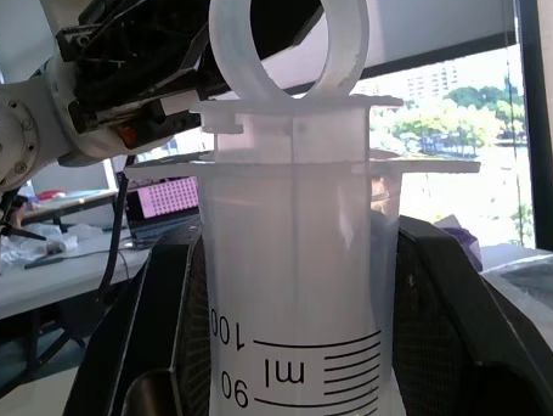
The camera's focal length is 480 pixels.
### Out of the spot at pixel (343, 58) and the spot at pixel (80, 108), which is closer in?
Going with the spot at pixel (343, 58).

### From where this photo was taken, how far away is the barrel at (291, 326)? Roughly is fine.
8 centimetres from the camera.

### Given the spot at pixel (547, 10) and the spot at pixel (362, 350), return the one closer to the camera.
The spot at pixel (362, 350) is nearer.

### Of the spot at pixel (325, 252) and the spot at pixel (131, 56), which has the smaller depth?
I'd say the spot at pixel (325, 252).

### Where along the depth axis is the spot at pixel (246, 237), counting from the camera? Roughly is fine.
Somewhere near 8 centimetres.

### Using depth, how far is the spot at pixel (325, 252) from the spot at pixel (362, 350)? Roughly is fine.
approx 2 centimetres

